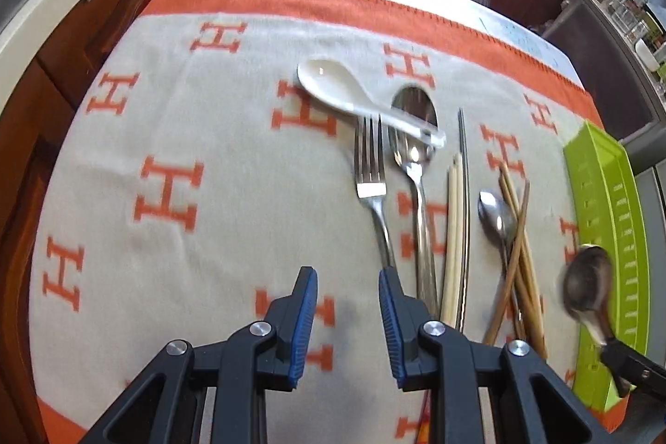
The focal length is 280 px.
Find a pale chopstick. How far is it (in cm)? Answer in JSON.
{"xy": [493, 329], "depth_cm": 16.4}
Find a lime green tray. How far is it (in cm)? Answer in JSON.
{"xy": [591, 166], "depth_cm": 20.9}
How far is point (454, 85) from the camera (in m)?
0.24
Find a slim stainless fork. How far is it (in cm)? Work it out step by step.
Pixel: (368, 143)
Endpoints: (357, 194), (386, 191)
Apparent size = √((386 − 357)² + (194 − 191)²) = 29 px
True size ≈ 2.0 cm
Distance = focal length × true size ÷ apparent size = 280 × 2.0 ÷ 29 = 19.3 cm
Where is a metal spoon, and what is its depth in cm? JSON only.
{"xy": [414, 153], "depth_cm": 19.1}
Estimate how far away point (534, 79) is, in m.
0.29
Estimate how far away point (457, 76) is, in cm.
24.6
